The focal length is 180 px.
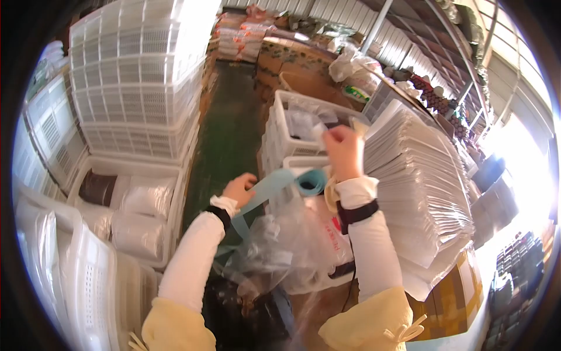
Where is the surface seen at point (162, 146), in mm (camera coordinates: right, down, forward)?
(-498, -132, 583)

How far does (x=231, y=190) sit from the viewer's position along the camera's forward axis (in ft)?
1.352

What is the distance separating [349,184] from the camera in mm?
270

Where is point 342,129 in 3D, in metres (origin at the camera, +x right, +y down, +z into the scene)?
(0.101, -0.089, 0.307)

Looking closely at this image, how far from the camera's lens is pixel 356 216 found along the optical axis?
28.6 centimetres

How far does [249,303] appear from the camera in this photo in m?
0.306

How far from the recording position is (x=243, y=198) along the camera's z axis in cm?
40.6

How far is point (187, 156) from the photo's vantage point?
0.815 metres

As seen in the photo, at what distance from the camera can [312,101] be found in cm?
88.4

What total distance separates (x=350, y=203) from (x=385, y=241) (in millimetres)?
90

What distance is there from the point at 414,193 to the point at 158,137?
2.686 ft

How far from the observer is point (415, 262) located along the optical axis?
0.227 meters

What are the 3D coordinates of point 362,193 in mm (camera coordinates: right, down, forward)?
(119, 22, 265)

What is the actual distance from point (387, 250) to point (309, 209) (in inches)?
9.66

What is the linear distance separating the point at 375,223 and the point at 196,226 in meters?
0.312

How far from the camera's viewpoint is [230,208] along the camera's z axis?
1.185 feet
